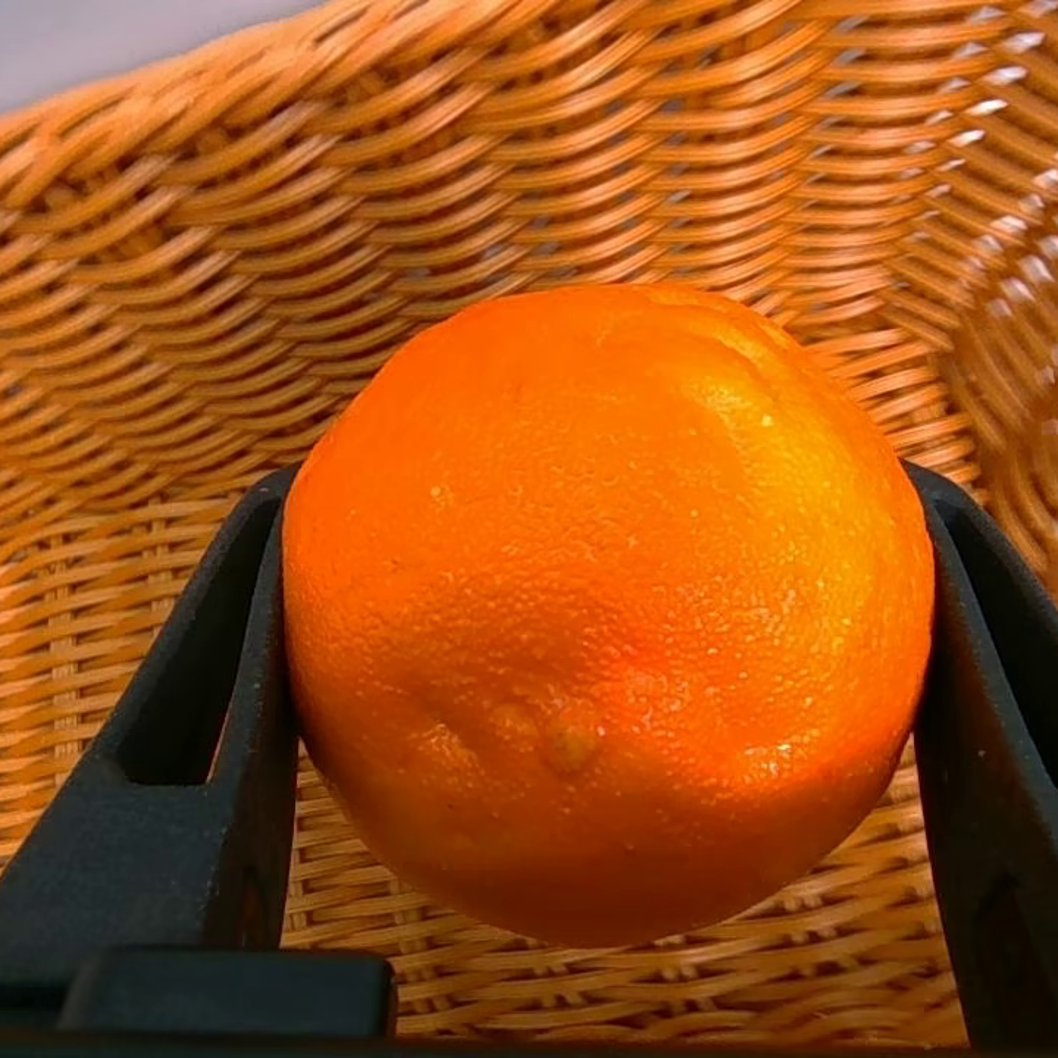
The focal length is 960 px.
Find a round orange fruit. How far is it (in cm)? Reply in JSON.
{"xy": [609, 548], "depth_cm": 8.5}
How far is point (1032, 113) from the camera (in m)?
0.146
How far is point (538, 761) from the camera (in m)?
0.087
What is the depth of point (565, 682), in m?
0.086
